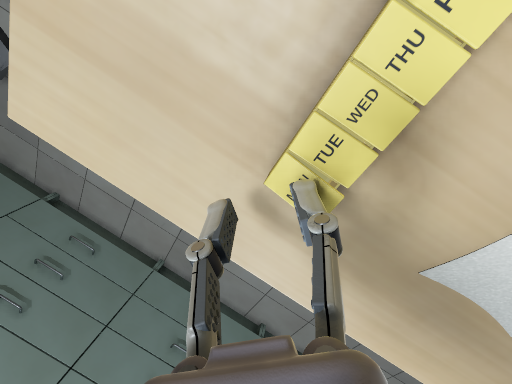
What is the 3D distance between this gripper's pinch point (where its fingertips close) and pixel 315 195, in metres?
0.029

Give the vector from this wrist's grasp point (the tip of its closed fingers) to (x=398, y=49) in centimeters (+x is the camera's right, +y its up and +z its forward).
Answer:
(5.7, 7.3, -2.1)

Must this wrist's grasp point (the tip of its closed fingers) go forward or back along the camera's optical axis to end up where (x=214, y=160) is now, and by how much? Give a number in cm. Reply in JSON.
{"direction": "forward", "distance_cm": 4.9}

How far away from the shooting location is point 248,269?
214mm

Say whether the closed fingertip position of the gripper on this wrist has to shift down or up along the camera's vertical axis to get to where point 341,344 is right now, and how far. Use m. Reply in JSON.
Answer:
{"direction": "down", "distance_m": 0.023}

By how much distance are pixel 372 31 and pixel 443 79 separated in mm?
37

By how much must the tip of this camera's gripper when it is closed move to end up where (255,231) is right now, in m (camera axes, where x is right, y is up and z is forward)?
(-0.004, -0.018, 0.067)

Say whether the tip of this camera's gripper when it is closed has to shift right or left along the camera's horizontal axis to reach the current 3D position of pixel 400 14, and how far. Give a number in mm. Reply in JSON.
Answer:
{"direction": "right", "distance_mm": 55}

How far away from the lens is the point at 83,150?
202mm

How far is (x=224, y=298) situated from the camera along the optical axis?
156.8 centimetres

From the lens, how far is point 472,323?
18.4cm

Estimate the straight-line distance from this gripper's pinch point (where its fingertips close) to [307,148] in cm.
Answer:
4.4

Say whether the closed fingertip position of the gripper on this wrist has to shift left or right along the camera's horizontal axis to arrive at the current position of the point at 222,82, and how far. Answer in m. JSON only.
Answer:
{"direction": "left", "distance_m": 0.024}

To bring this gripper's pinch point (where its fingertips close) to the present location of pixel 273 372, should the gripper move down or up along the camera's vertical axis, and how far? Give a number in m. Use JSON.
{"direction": "down", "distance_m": 0.023}

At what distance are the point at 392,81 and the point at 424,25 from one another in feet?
0.073

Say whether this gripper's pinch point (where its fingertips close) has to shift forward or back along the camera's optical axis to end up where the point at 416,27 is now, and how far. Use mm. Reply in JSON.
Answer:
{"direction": "back", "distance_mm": 26}

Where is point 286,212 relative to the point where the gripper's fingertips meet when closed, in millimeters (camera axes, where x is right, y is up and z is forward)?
(18, -2, 53)

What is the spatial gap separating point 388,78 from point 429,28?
22 millimetres

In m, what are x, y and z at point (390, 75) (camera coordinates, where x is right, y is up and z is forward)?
(0.060, 0.052, 0.112)

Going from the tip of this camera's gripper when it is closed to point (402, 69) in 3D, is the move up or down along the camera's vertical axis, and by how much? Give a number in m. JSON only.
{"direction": "up", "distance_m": 0.066}
